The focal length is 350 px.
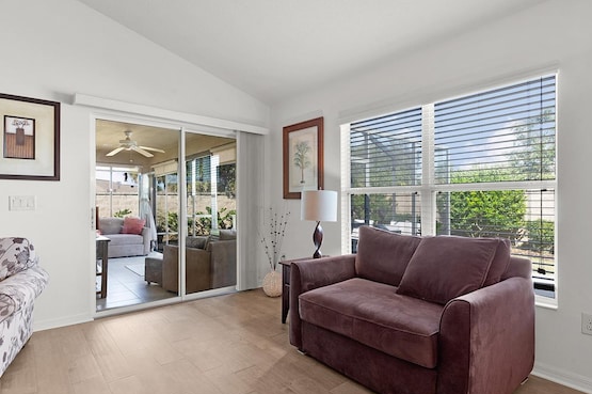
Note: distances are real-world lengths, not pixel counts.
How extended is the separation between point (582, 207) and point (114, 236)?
3.87 metres

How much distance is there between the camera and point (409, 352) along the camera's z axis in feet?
5.45

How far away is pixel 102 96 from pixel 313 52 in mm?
2018

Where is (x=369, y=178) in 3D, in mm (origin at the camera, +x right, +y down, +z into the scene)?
(713, -173, 3346)

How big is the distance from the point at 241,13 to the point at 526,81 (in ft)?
7.32

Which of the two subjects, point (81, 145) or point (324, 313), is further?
point (81, 145)

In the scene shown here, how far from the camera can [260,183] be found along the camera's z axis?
4460 mm

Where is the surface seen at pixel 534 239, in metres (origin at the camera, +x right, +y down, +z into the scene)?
(1.60, 0.29, 2.27)

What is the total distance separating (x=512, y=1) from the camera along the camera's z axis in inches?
88.0

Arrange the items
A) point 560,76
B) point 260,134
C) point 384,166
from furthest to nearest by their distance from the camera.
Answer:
1. point 260,134
2. point 384,166
3. point 560,76

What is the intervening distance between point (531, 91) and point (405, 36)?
39.8 inches

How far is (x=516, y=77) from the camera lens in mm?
2305

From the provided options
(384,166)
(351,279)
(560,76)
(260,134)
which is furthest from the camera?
(260,134)

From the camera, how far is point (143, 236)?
3.75 metres

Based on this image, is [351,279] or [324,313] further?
[351,279]

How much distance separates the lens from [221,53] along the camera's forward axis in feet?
12.0

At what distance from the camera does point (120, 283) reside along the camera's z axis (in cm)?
357

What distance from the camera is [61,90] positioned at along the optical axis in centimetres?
319

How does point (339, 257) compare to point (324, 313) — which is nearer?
point (324, 313)

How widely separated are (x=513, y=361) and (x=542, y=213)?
1.00 meters

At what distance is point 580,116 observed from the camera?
2040 millimetres

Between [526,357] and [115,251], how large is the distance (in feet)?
11.7

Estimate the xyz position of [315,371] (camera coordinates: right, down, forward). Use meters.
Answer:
(0.13, 1.13, 2.21)
